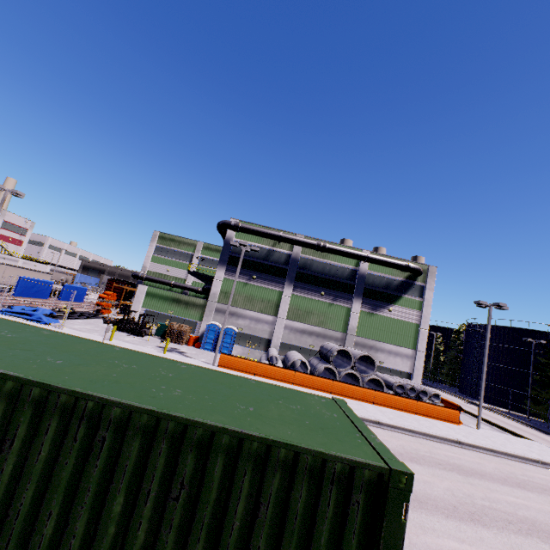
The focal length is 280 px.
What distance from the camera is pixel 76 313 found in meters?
31.3

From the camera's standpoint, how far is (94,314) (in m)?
34.6

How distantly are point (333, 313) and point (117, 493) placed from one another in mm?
30193

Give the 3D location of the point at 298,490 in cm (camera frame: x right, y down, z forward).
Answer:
(20, 182, 233)

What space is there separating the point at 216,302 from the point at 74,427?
1149 inches

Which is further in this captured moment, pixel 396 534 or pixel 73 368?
pixel 73 368

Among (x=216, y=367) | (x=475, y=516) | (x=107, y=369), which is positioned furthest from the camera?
(x=216, y=367)

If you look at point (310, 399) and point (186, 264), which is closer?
point (310, 399)

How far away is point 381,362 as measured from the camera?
30.4m

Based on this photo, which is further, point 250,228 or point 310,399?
point 250,228

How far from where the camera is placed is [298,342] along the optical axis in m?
30.7

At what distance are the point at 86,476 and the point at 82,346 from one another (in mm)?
2173

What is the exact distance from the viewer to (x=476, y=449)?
16.5 metres

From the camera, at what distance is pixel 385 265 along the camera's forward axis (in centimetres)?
3086

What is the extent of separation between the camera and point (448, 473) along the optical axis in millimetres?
11953

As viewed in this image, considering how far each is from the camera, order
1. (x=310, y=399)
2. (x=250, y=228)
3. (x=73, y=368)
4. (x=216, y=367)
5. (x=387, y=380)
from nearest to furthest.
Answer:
(x=73, y=368)
(x=310, y=399)
(x=216, y=367)
(x=387, y=380)
(x=250, y=228)

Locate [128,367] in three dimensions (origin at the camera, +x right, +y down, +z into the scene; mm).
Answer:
(-1873, 1181, 3516)

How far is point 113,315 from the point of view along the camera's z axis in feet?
130

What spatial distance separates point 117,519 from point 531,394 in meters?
51.8

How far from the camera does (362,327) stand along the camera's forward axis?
31141 millimetres

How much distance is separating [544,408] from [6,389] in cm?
5015

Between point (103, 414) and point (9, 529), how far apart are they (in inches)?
43.1

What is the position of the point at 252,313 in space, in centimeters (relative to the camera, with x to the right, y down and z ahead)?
(-257, 431, 3102)
